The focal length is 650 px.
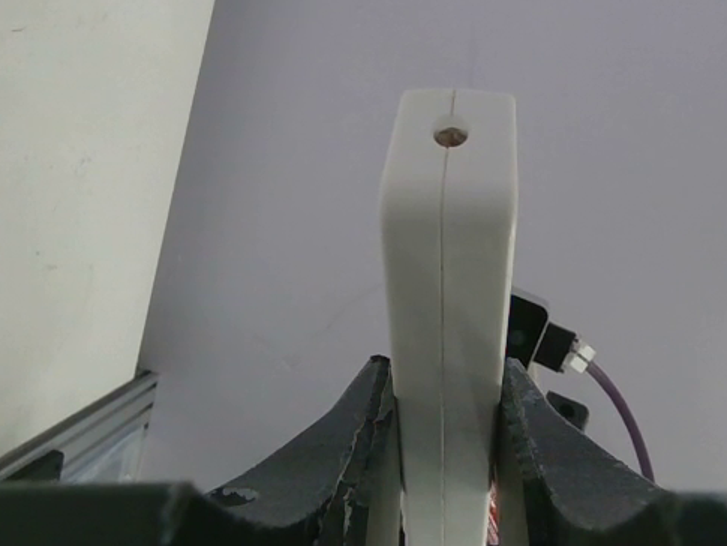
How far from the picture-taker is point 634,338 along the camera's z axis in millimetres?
748

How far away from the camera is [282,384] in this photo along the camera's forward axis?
2.728 ft

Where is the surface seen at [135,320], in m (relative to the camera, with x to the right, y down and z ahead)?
(-0.248, 0.053, 0.762)

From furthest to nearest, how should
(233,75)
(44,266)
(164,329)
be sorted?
(164,329)
(233,75)
(44,266)

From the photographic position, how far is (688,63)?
2.246ft

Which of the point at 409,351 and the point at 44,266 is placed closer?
the point at 409,351

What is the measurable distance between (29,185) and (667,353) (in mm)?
673

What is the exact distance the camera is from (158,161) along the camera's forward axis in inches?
27.82

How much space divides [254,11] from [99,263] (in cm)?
32.0

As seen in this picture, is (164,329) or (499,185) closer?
(499,185)

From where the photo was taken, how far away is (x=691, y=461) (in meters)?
0.766

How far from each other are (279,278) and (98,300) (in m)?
0.206

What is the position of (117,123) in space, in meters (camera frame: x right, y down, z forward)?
(-0.214, -0.131, 0.612)

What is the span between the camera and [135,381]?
0.822 meters

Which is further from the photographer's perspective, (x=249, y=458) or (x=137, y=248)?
(x=249, y=458)

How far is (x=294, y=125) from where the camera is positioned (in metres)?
0.765

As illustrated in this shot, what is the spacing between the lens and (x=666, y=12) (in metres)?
0.680

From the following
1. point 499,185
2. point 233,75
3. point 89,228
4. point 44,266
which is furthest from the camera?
point 233,75

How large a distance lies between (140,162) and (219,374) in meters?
0.291

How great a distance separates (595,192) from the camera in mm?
725

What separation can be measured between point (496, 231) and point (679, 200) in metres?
0.717

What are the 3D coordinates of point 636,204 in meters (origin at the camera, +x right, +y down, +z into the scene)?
(0.316, -0.080, 0.719)

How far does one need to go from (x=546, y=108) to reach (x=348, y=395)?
67.1 centimetres
